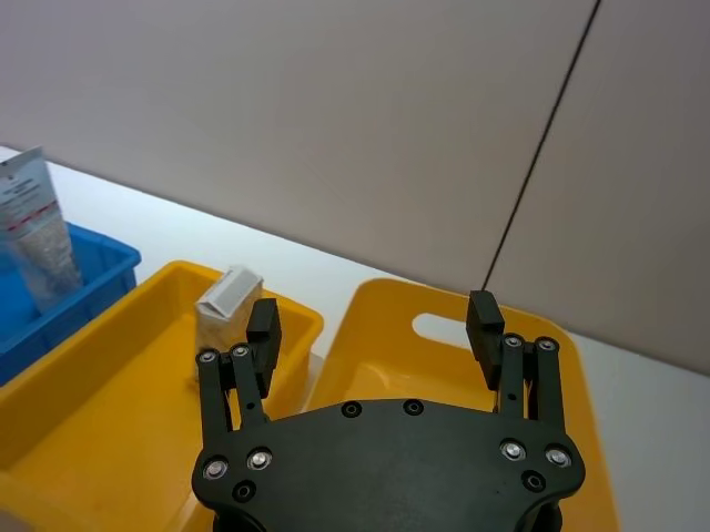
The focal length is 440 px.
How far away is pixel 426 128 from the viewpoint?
505 millimetres

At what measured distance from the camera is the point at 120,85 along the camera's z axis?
1.993ft

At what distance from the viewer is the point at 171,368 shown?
0.43 m

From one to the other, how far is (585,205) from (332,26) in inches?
13.70

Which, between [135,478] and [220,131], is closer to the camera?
[135,478]

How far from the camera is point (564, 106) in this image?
44.7 cm

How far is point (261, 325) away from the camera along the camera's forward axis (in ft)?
0.54

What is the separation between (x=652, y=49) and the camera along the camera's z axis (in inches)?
15.70

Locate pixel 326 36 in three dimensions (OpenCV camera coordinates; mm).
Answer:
(-32, -257, 484)

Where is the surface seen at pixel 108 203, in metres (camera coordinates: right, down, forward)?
(-0.377, -0.096, 0.661)

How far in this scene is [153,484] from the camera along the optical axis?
0.34 meters

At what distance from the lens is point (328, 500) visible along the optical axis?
3.86 inches

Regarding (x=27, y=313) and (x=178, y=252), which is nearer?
(x=27, y=313)

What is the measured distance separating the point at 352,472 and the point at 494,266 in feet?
1.68

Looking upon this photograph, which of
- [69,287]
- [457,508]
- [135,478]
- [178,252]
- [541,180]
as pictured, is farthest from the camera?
[178,252]

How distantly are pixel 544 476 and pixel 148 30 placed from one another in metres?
0.65

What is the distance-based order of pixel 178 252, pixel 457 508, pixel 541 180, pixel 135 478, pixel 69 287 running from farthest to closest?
pixel 178 252, pixel 541 180, pixel 69 287, pixel 135 478, pixel 457 508

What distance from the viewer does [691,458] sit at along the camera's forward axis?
17.60 inches

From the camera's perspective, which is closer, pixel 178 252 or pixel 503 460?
pixel 503 460

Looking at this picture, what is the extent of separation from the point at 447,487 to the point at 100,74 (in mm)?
711

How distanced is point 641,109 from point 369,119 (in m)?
0.28

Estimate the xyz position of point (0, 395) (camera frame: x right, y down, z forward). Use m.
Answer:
(-0.263, 0.096, 0.320)

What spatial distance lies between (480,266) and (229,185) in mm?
378
